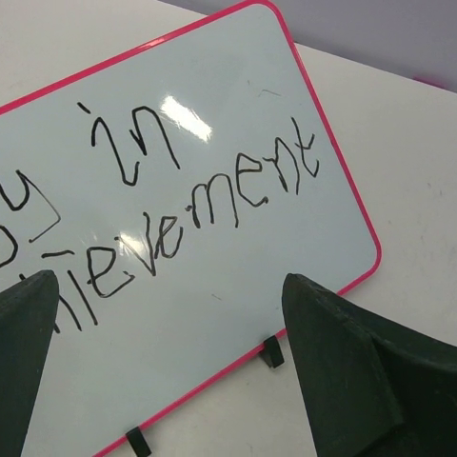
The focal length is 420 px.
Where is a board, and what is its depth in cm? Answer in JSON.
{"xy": [153, 181], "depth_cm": 36.3}
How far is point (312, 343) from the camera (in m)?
0.114
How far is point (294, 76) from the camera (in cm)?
39.7
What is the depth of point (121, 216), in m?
0.357
